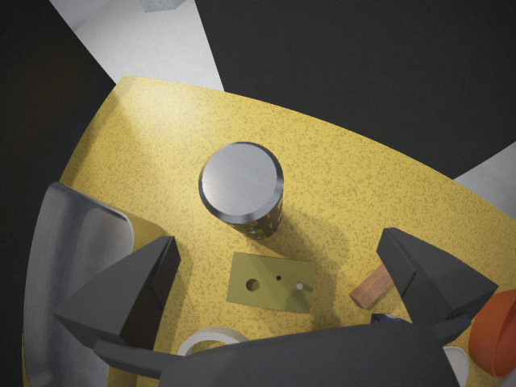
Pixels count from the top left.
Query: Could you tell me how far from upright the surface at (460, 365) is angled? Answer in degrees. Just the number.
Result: 64
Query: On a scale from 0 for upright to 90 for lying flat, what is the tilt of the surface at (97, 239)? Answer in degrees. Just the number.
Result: 90
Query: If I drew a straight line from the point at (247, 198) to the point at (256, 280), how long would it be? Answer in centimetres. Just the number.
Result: 10
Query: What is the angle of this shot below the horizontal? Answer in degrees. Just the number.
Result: 73
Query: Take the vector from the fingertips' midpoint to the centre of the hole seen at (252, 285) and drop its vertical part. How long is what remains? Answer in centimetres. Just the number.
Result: 4
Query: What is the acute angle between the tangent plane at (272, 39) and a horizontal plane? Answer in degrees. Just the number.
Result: 90
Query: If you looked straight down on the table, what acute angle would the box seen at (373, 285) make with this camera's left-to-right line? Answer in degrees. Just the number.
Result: 37
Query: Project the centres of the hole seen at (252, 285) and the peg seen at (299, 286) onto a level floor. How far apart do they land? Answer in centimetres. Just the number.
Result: 4
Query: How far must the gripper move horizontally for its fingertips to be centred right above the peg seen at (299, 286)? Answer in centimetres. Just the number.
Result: 3
